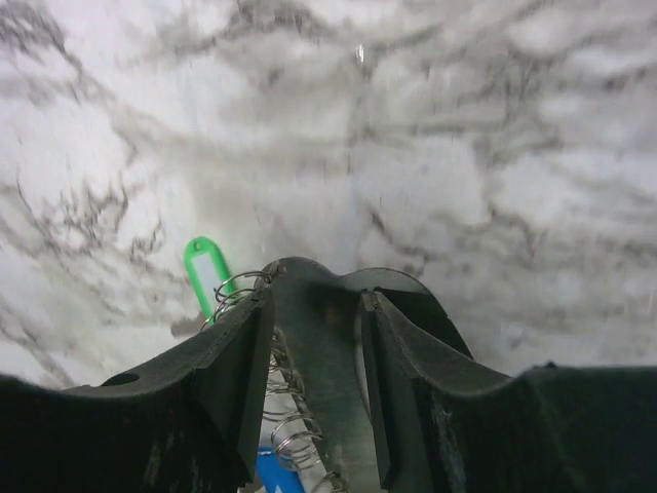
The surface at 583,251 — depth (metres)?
Somewhere near 0.116 metres.

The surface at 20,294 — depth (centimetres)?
Around 27.5 centimetres.

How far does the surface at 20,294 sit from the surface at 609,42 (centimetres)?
Just about 34.5 centimetres.

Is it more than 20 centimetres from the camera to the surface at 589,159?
no

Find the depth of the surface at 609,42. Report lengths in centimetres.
Maybe 10.1 centimetres.

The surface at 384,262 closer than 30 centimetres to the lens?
yes

